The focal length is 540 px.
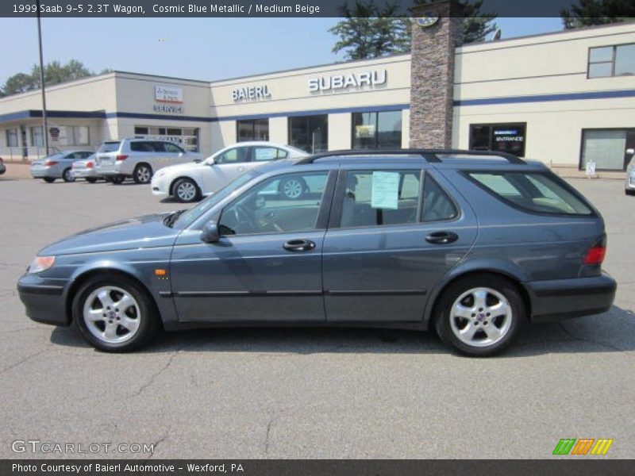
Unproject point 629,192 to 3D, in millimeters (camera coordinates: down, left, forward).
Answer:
(-1407, -9603, 16547)

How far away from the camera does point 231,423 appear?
3250 mm

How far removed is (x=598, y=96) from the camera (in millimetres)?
22547

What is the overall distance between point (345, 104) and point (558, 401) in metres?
28.4

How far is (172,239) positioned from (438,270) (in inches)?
82.4

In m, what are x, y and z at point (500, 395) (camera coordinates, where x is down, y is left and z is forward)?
(1.05, -1.22, 3.59)

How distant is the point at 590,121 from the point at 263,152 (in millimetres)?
15912

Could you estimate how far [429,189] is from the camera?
4301 mm

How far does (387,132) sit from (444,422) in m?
27.1

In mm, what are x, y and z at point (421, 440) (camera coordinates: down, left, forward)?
(1152, -593, 3049)

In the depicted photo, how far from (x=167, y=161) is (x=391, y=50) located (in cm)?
3730

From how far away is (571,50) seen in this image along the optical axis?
23.1 metres

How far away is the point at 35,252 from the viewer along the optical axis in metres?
8.30

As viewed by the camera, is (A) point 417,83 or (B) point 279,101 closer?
(A) point 417,83

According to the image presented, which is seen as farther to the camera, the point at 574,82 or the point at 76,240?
the point at 574,82

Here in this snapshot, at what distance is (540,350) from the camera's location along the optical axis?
14.4ft

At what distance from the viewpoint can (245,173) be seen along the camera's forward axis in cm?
480

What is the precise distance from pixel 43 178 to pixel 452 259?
2465 centimetres

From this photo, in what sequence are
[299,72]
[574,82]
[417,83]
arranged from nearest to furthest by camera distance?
[574,82] → [417,83] → [299,72]

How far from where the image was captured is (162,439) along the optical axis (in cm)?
308

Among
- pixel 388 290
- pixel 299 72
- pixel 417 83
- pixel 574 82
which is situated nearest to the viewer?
pixel 388 290

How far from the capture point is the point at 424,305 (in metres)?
4.19

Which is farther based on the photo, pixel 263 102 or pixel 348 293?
pixel 263 102
